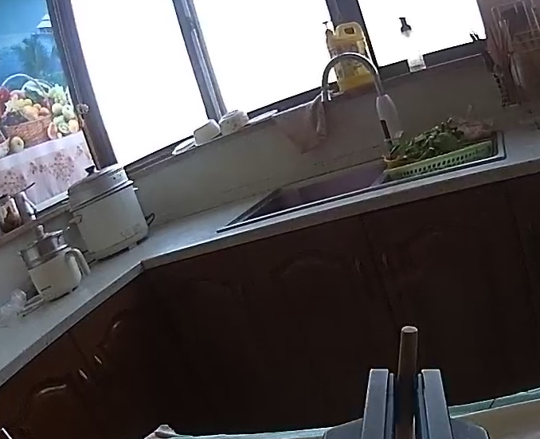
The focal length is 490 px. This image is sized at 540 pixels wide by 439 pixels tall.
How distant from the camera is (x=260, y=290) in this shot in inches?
52.60

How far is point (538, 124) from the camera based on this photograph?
122.4cm

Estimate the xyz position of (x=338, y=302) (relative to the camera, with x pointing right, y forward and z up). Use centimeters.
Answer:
(17.4, 125.2, -21.4)

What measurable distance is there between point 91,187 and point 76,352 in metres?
0.746

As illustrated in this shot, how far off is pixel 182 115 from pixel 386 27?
3.178 feet

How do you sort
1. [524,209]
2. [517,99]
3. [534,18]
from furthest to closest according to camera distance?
[517,99] → [534,18] → [524,209]

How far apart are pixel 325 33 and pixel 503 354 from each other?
118.9 centimetres

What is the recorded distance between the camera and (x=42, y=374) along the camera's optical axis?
108.9cm

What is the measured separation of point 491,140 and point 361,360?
705 mm

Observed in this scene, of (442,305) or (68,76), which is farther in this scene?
(68,76)

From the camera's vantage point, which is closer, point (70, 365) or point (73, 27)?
point (70, 365)

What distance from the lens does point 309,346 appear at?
1.337 m

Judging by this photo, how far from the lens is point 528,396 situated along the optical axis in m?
0.355

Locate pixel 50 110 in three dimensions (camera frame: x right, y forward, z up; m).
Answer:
(-1.062, 2.127, 0.513)

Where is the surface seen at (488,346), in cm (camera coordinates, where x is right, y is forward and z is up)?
(54.5, 112.4, -32.4)

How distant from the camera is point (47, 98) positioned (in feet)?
6.961

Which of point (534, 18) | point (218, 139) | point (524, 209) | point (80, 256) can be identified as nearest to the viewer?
point (524, 209)

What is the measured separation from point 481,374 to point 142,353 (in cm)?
97.0

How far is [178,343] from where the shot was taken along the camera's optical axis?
5.047ft

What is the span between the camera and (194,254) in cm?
138.6

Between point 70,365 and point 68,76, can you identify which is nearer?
point 70,365

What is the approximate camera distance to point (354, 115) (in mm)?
1615

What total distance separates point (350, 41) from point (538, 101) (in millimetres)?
677
